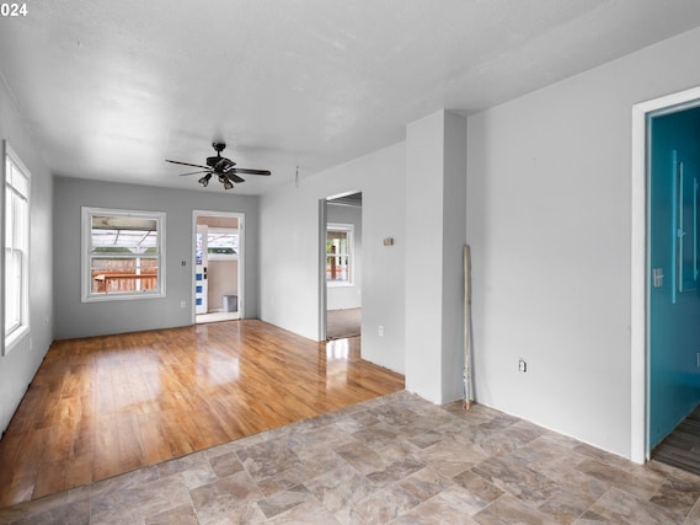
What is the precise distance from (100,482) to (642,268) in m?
3.47

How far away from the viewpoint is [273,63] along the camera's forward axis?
254cm

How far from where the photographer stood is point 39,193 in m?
4.75

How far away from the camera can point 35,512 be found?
200cm

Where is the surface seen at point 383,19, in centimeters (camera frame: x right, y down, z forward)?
(18, -131, 205)

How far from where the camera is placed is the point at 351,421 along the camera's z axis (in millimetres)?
2996

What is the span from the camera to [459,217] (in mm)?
3328

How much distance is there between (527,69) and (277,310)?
563 centimetres

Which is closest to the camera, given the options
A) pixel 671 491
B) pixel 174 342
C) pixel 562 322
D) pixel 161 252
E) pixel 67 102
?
pixel 671 491

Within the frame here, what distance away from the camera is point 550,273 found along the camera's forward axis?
9.07ft

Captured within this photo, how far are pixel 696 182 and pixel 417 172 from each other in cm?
227

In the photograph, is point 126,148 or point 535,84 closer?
point 535,84

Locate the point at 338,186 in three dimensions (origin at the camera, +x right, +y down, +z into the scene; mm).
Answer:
(-149, -1064, 5323)

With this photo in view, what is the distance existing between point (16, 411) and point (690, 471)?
4.93 m

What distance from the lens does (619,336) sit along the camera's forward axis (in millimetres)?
2385

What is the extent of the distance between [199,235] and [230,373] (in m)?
5.29

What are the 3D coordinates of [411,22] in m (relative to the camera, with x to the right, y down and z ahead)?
(0.34, -1.31, 2.07)

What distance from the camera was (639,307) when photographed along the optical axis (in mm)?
2304

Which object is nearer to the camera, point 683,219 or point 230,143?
point 683,219

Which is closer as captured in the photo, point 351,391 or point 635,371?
point 635,371

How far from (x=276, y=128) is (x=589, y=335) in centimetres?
327

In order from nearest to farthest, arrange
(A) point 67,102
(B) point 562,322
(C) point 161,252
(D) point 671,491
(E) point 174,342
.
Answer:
(D) point 671,491, (B) point 562,322, (A) point 67,102, (E) point 174,342, (C) point 161,252

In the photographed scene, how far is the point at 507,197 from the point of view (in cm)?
305
